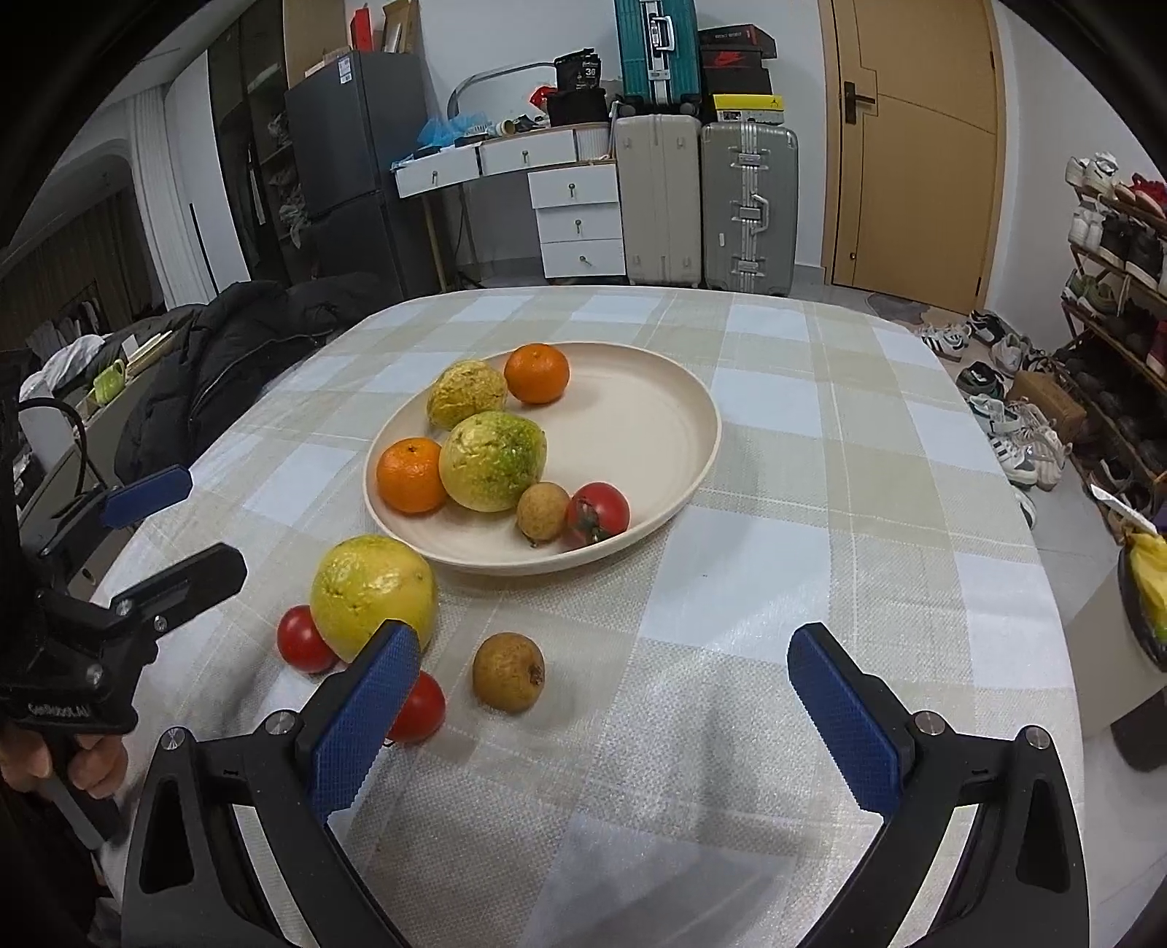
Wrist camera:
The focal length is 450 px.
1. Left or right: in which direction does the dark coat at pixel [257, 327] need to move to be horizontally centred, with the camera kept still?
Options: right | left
right
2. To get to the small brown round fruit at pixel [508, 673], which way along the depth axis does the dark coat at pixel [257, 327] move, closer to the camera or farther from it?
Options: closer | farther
closer
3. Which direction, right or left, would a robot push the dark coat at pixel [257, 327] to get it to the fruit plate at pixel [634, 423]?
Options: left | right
right
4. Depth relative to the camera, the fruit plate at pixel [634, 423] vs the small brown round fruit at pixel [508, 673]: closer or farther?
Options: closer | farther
farther
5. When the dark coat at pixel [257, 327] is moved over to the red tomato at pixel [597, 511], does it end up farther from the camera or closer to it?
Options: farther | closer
closer
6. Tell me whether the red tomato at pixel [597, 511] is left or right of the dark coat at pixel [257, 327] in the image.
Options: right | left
right
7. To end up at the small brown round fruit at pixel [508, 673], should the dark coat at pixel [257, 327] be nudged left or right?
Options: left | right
right
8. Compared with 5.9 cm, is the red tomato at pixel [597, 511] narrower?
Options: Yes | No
Yes
